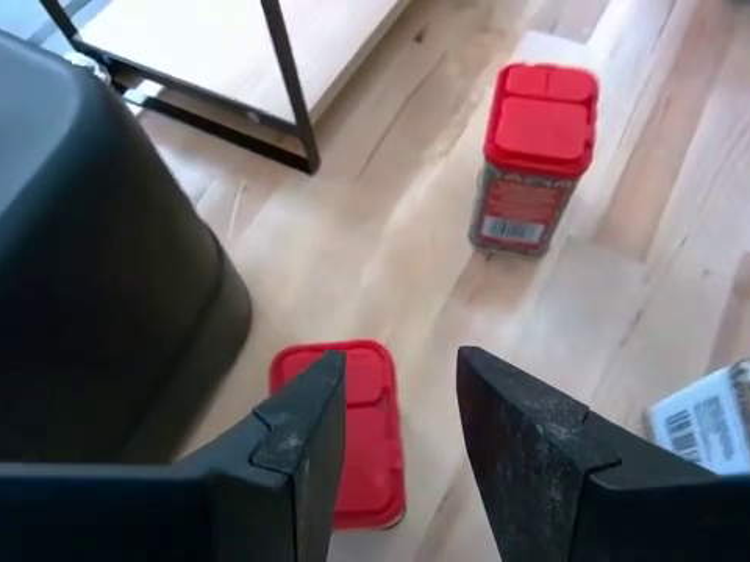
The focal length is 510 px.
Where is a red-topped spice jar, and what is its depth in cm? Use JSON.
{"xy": [542, 116], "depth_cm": 23.3}
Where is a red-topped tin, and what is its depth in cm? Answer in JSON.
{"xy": [372, 484], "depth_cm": 17.6}
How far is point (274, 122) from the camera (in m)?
0.31
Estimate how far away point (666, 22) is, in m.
0.37
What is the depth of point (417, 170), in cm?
33.6
